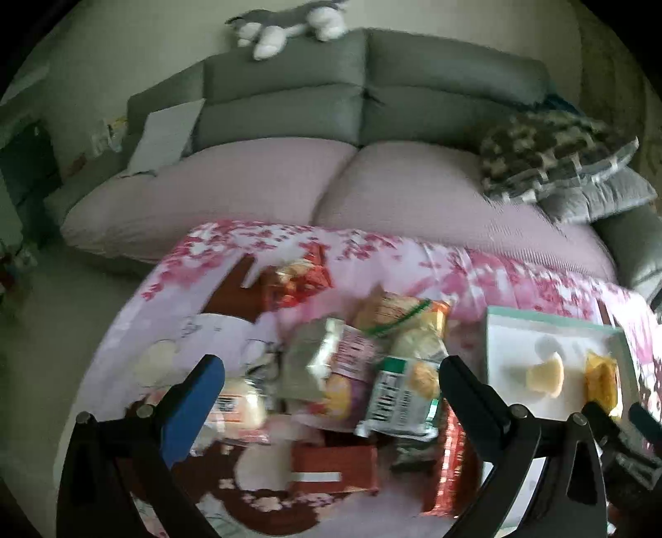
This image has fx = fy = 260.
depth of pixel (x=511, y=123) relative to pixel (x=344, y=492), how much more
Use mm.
Pixel (x=511, y=123) sits 273 millimeters further back.

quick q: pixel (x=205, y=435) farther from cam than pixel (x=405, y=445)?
yes

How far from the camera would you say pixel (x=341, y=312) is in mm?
About 289 millimeters.

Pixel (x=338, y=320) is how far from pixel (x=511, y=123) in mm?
663 millimeters

